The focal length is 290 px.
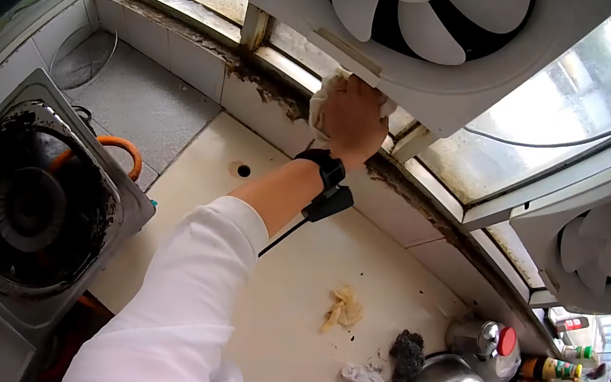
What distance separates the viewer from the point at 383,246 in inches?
23.84

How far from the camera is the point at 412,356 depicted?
20.12 inches

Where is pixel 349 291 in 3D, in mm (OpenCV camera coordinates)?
(86, 189, 535)

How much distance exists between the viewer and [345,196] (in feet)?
1.32

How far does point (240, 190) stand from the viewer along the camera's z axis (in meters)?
0.31

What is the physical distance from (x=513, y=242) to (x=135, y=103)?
2.761 ft

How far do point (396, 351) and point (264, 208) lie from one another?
1.481 feet

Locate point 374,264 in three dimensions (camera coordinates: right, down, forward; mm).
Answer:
(146, 150, 584)

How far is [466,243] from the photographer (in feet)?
1.66

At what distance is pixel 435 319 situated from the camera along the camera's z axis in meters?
0.60

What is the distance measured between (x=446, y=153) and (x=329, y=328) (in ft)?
1.25

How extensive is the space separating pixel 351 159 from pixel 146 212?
29.8 cm

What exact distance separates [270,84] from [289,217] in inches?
9.90

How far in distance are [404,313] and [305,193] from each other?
1.335ft

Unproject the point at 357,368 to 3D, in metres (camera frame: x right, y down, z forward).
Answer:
(0.109, 0.340, 0.490)

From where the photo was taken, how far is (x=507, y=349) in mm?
511

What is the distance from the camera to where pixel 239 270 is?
248 mm

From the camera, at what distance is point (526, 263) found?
1.691ft
